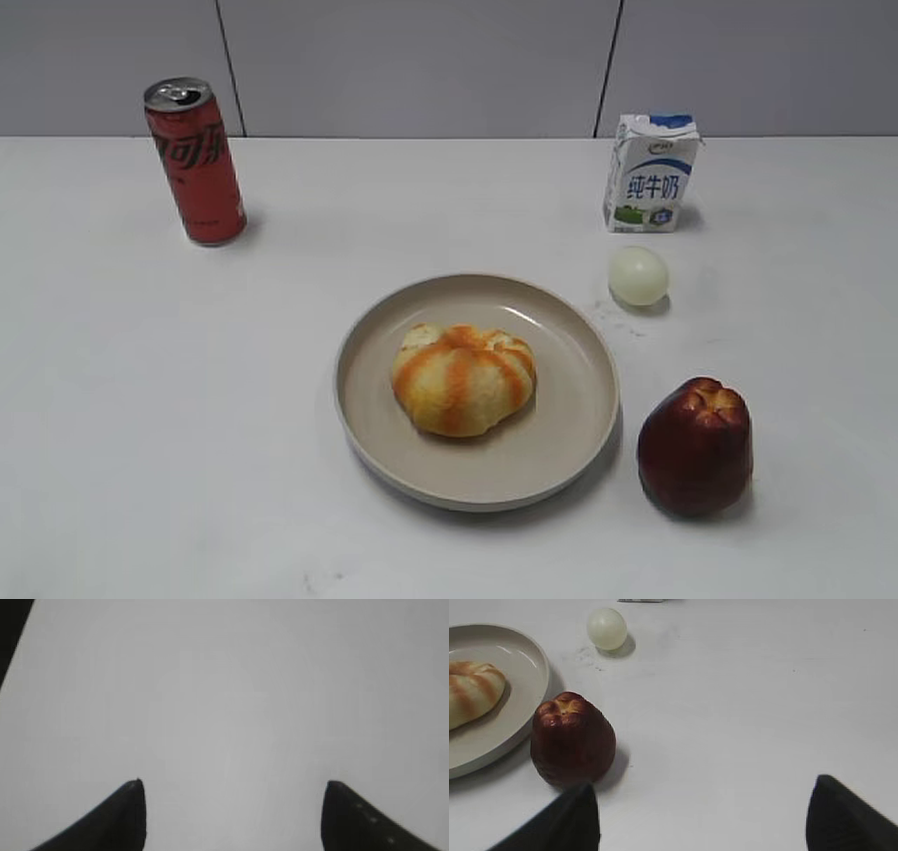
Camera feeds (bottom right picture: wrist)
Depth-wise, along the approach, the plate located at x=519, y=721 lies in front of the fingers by 31.2 cm.
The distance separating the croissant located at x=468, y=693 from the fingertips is 39.5 cm.
